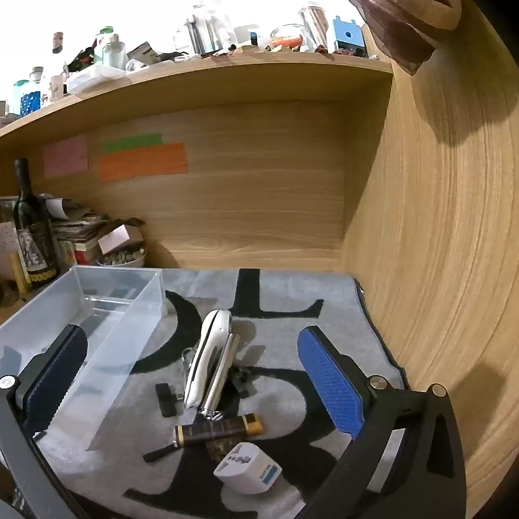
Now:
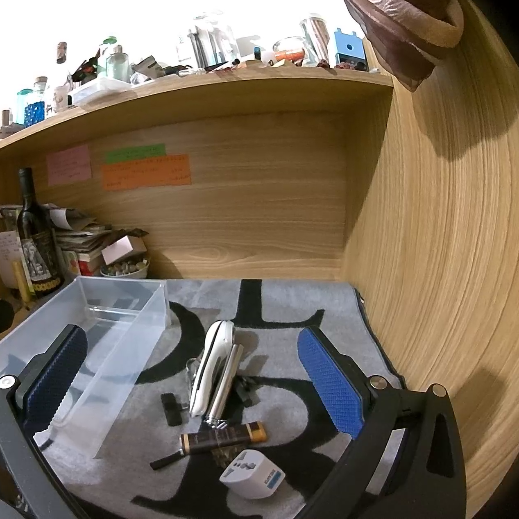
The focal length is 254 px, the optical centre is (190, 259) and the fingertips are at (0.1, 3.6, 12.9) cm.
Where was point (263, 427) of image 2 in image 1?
[259, 419]
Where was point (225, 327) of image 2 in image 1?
[222, 316]
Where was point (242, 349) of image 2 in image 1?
[238, 339]
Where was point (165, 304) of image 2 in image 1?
[161, 294]
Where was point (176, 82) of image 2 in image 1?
[171, 68]
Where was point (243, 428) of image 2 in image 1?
[239, 420]
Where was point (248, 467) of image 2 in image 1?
[243, 461]
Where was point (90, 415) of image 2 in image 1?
[84, 406]
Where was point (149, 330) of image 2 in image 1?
[145, 320]
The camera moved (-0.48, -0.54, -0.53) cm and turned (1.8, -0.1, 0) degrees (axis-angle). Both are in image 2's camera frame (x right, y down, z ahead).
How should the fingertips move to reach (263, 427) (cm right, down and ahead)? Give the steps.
In image 1: (259, 419)
Lens distortion: too large to triangulate
Depth ≈ 19.4 cm
Right of the camera ≈ 6.9 cm
Down from the camera ≈ 15.9 cm
From the fingertips = (right, down, depth) - fingertips = (6.9, 15.9, 19.4) - (0.1, 3.6, 12.9) = (6.8, 12.3, 6.5) cm
Between the fingers? no
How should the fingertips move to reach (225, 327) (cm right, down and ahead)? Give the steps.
In image 1: (222, 316)
Lens distortion: small
Corrected for the turn = (222, 316) rotated by (-1.8, 0.1, 0) degrees = (223, 324)
Disparity in y = 324 - 327 = -3 px, too small to triangulate
Depth ≈ 31.6 cm
Right of the camera ≈ 4.5 cm
Down from the camera ≈ 8.7 cm
From the fingertips = (right, down, depth) - fingertips = (4.5, 8.7, 31.6) - (0.1, 3.6, 12.9) = (4.4, 5.1, 18.7) cm
Between the fingers? no
